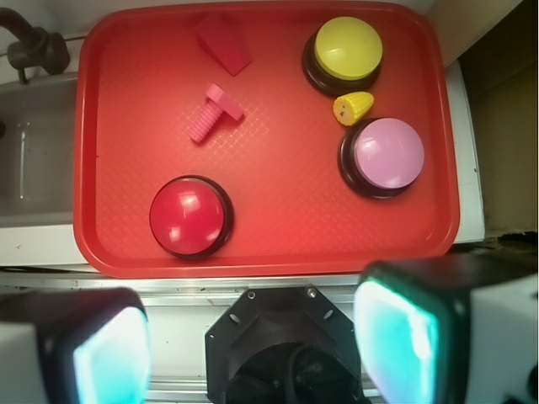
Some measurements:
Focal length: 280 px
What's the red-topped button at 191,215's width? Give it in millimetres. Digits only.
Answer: 79
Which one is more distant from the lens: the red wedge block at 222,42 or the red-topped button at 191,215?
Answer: red wedge block
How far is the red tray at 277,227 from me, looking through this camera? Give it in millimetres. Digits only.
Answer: 294
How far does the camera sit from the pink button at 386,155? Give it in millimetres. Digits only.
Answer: 271
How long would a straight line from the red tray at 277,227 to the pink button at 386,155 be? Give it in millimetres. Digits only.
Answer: 131
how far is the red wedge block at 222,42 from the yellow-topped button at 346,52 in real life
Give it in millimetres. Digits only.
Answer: 134
